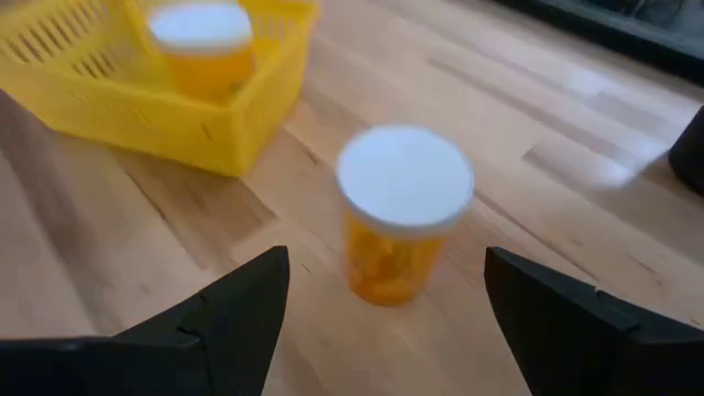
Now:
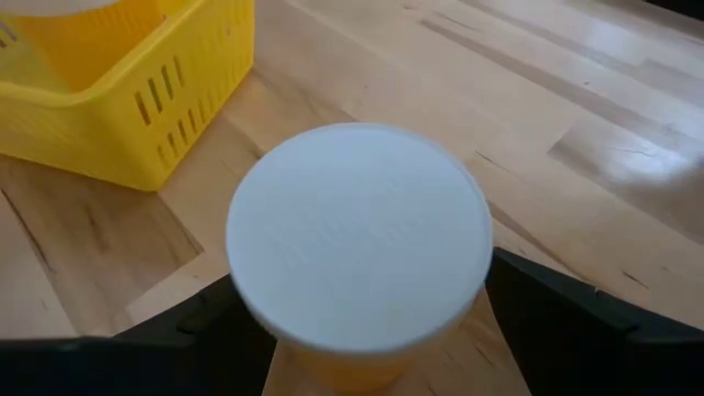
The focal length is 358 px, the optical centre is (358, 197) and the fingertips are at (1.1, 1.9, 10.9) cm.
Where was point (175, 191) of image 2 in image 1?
[253, 178]
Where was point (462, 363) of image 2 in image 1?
[455, 289]
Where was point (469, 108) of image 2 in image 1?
[462, 125]
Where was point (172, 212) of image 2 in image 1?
[251, 191]
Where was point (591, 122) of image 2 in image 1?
[554, 138]
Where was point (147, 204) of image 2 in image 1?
[232, 185]
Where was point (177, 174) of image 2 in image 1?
[254, 166]
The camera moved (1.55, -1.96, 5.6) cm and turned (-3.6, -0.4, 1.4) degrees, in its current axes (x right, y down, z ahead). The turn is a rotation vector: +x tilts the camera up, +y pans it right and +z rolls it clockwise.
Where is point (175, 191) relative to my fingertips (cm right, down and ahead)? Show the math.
Match in image 1: (253, 178)
Lens distortion: small
With the camera's turn undone = (253, 178) rotated by (3.6, 0.4, -1.4) degrees = (254, 158)
Shift in x = 254 − 175 = 79 px
Pixels from centre = 254 − 358 = -104 px
Depth = (focal length × move right − pixels from centre × move ahead) ÷ shift = (358 × 1.55 − (-104) × 5.6) ÷ 79 = (554.9 − (-582.4)) ÷ 79 = 1137.3 ÷ 79 = 14.4 cm
Right of the camera = (x − centre x) × depth ÷ focal length = (175 − 358) × 14.4 ÷ 358 = -7.4 cm
Down from the camera = (y − centre y) × depth ÷ focal length = (191 − 197) × 14.4 ÷ 358 = -0.2 cm
Offset = (right, down, depth) − fingertips = (-7.4, -0.2, 14.4) − (1.1, 1.9, 10.9) = (-8.5, -2.1, 3.5) cm
Is that point where the fingertips would close? no
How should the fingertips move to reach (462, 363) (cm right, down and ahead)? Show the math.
Match in image 1: (455, 289)
Lens distortion: small
With the camera's turn undone = (455, 289) rotated by (3.6, 0.4, -1.4) degrees = (458, 263)
Shift in y = 263 − 363 = -100 px
Pixels from centre = 263 − 197 = 66 px
Depth = (focal length × move down − pixels from centre × move ahead) ÷ shift = (358 × (-1.96) − 66 × 5.6) ÷ (-100) = (-701.68 − 369.6) ÷ (-100) = -1071.28 ÷ (-100) = 10.7 cm
Right of the camera = (x − centre x) × depth ÷ focal length = (462 − 358) × 10.7 ÷ 358 = 3.1 cm
Down from the camera = (y − centre y) × depth ÷ focal length = (363 − 197) × 10.7 ÷ 358 = 5.0 cm
Offset = (right, down, depth) − fingertips = (3.1, 5.0, 10.7) − (1.1, 1.9, 10.9) = (2.0, 3.1, -0.2) cm
Is that point where the fingertips would close? no
